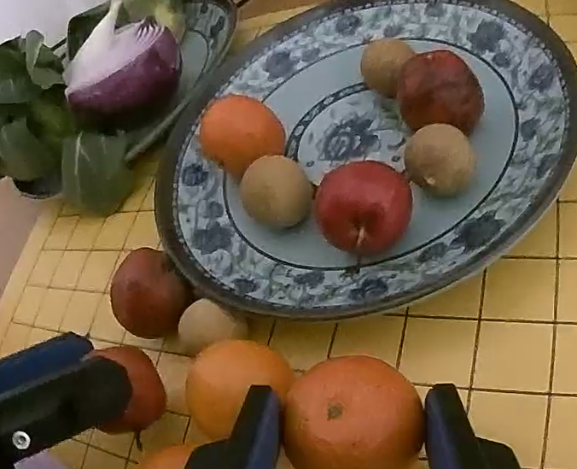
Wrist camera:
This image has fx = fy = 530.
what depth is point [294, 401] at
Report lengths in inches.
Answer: 4.7 in
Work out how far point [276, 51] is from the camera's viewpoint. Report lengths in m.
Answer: 0.258 m
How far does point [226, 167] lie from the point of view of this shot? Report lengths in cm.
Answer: 21.1 cm
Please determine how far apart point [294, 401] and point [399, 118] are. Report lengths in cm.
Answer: 13.1 cm
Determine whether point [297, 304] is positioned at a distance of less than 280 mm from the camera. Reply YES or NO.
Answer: YES
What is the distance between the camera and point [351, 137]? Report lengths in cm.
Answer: 21.3 cm
